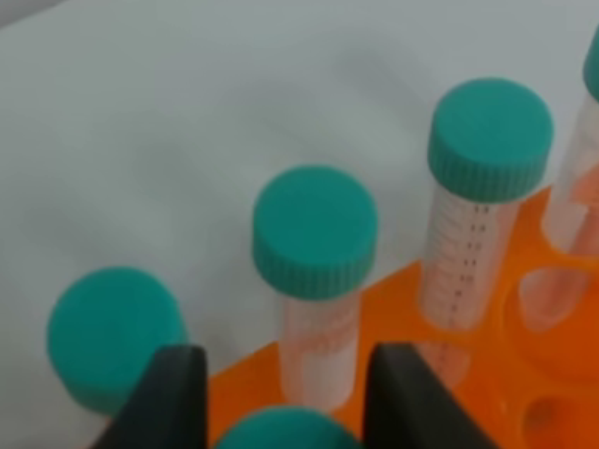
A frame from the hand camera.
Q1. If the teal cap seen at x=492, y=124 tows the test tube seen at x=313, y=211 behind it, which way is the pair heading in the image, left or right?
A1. Right

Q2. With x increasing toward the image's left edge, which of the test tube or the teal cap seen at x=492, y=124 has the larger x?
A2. The test tube

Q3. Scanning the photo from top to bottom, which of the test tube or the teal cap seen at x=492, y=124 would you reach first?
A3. The teal cap

